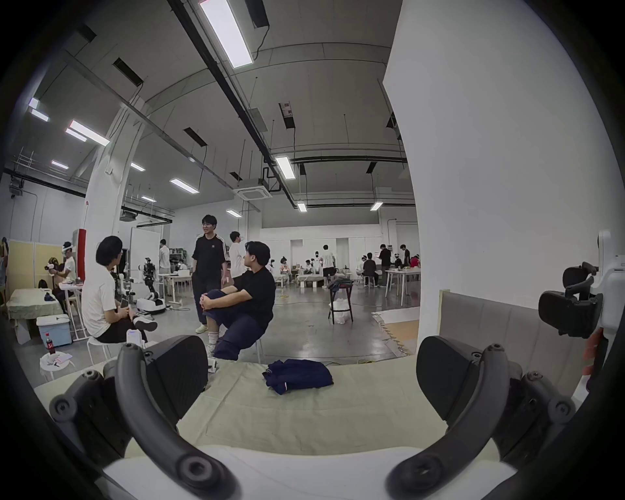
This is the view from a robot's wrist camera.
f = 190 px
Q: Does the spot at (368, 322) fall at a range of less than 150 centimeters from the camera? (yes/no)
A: no
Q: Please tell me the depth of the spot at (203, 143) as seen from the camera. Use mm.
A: Estimated at 5126 millimeters.
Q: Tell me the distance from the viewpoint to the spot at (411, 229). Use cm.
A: The depth is 838.9 centimeters.
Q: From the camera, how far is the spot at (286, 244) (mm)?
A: About 8378 millimeters from the camera.
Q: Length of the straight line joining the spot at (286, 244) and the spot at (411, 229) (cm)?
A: roughly 618.9 centimeters
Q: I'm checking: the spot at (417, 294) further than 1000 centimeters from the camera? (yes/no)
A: no
